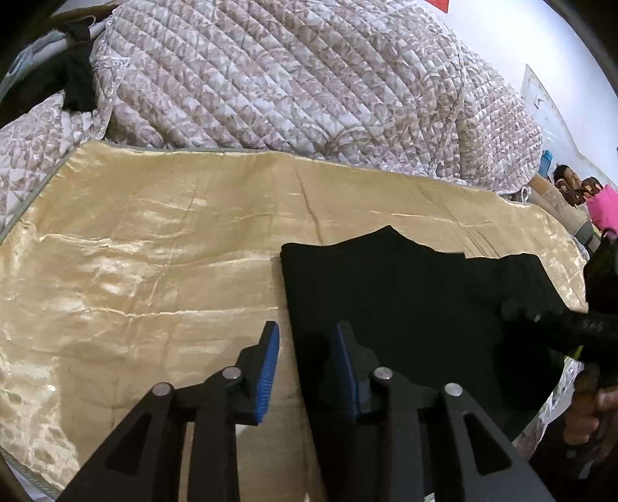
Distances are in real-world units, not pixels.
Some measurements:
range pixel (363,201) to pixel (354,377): 27.6 cm
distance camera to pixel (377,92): 36.6 cm
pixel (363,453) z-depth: 9.3 cm
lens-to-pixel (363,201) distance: 31.3 cm
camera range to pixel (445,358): 14.5 cm
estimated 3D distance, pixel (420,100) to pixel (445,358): 49.7 cm
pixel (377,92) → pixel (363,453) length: 53.5 cm
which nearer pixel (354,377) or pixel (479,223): pixel (354,377)
